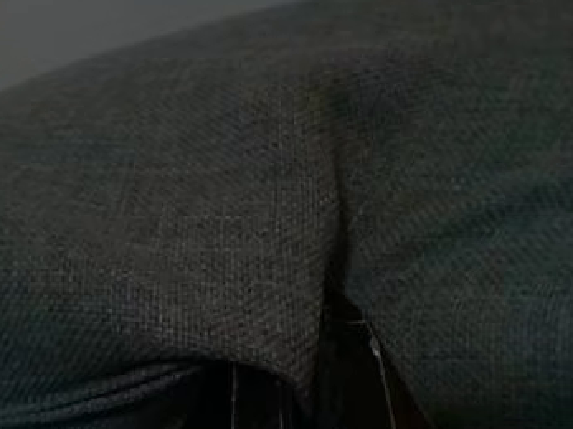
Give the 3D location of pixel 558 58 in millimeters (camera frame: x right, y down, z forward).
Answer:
(48, -28, 124)

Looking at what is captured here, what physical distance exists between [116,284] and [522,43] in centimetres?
8.8

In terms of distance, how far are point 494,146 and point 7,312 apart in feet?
0.264

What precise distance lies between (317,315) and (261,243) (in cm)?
1.3

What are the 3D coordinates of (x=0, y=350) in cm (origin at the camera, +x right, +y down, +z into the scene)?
(-3.7, 1.8, 8.5)

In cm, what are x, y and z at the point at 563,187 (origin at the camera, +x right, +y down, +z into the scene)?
(4.2, -0.4, 10.6)

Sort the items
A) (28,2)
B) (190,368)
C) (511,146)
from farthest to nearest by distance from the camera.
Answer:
1. (28,2)
2. (511,146)
3. (190,368)

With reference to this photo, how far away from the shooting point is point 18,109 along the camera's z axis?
4.95 inches

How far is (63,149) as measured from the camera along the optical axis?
11.1cm

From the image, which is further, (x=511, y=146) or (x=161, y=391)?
(x=511, y=146)

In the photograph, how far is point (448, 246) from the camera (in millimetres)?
106

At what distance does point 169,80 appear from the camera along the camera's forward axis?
0.122m

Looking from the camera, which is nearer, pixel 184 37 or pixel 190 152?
pixel 190 152

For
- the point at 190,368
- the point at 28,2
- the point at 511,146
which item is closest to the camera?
the point at 190,368

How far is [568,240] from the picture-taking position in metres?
0.100

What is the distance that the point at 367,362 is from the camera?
0.081 metres

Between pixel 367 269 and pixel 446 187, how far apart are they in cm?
1.9

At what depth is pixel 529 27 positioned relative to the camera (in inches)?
5.20

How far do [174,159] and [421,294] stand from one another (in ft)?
0.143

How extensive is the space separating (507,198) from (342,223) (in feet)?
0.085

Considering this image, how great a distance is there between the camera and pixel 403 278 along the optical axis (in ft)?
0.344

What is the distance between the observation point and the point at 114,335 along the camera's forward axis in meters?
0.082

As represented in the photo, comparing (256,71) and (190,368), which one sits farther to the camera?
(256,71)
